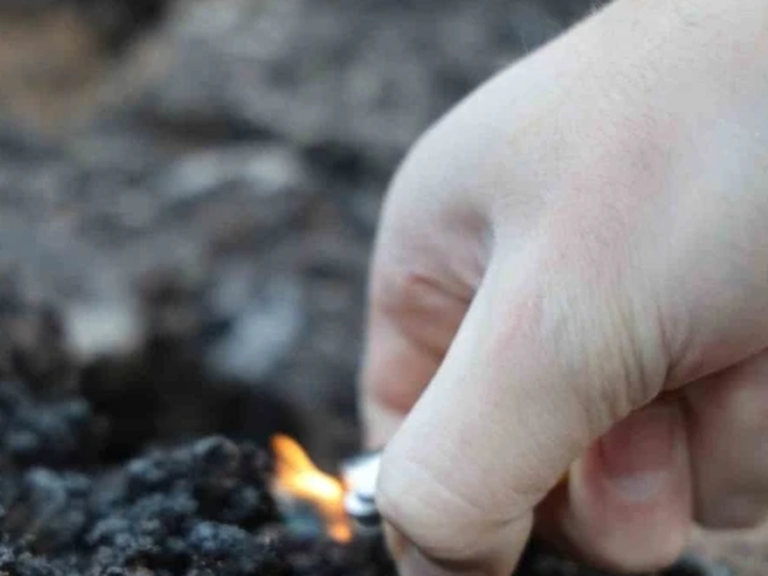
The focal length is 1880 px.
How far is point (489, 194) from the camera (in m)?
0.295
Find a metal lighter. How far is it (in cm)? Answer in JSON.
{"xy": [363, 494], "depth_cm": 31.9}
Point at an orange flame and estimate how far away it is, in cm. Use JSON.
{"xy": [311, 485], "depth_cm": 34.2}
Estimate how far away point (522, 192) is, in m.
0.289
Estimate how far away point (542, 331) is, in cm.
27.9
